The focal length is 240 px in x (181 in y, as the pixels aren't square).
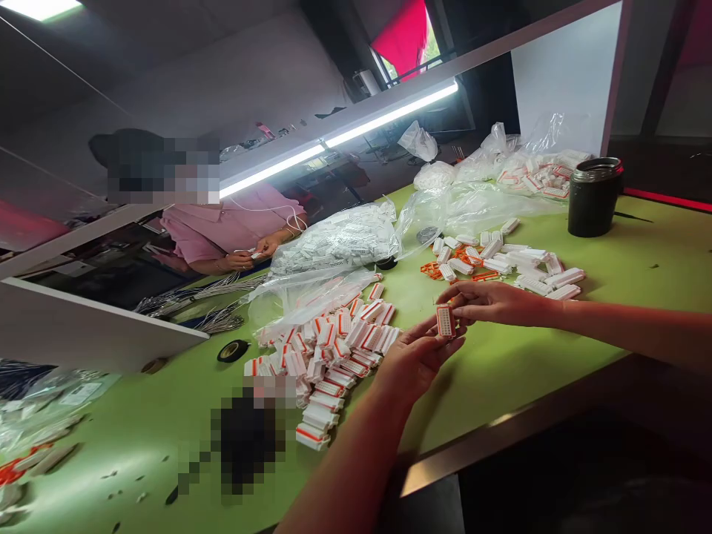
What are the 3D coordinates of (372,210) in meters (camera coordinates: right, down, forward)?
(0.048, -0.212, 0.695)

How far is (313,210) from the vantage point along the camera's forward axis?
383.1cm

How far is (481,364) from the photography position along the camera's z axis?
0.29m

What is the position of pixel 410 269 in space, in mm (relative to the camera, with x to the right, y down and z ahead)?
(117, 7, 523)

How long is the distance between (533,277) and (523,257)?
0.05 m

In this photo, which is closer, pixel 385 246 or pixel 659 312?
pixel 659 312

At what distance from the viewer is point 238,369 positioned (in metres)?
0.59

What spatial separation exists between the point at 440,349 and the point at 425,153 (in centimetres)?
76.3

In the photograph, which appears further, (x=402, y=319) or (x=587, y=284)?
(x=402, y=319)

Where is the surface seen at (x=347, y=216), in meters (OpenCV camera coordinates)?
(-0.018, -0.171, 0.644)

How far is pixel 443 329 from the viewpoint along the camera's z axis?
28.5cm

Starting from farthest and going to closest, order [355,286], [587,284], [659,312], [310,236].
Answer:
[310,236] > [355,286] > [587,284] > [659,312]

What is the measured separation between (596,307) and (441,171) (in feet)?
2.30

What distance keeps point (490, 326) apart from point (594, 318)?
0.510 ft

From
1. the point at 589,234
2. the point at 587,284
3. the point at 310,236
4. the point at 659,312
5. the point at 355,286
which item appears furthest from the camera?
the point at 310,236

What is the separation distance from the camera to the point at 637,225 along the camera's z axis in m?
0.30

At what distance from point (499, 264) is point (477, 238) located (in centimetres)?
11.6

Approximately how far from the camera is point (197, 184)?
0.82 meters

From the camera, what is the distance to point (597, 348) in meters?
0.23

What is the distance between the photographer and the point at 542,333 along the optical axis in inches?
10.65

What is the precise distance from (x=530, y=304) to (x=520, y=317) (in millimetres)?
21

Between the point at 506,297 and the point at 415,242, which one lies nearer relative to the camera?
the point at 506,297

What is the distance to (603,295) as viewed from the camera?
0.26 m
